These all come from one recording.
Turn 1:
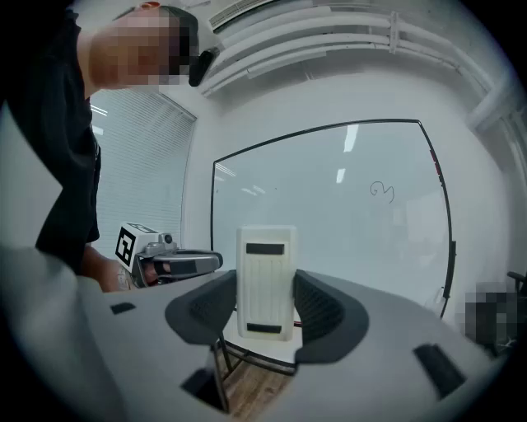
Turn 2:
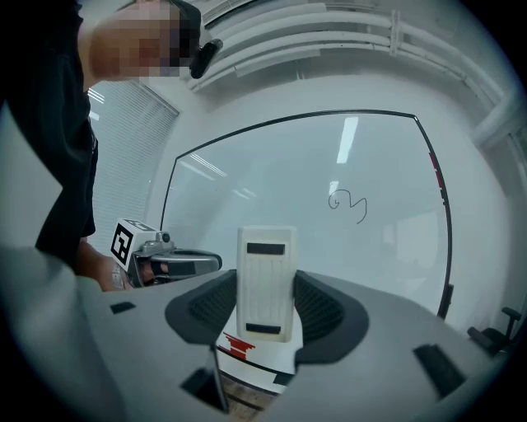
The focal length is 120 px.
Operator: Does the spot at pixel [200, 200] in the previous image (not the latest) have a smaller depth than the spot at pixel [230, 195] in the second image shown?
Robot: No.
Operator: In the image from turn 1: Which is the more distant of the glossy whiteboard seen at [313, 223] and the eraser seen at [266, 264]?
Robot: The glossy whiteboard.
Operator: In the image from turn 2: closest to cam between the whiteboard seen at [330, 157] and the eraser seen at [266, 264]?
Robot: The eraser.
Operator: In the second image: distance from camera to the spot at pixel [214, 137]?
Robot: 42.5 inches.
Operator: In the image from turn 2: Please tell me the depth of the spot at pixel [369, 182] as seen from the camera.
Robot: 10.6 inches.
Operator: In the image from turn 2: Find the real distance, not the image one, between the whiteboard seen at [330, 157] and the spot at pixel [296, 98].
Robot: 34.8 inches.
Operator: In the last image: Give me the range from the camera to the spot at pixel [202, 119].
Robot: 48.0 inches.
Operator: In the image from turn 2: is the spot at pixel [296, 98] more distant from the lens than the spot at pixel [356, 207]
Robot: Yes.
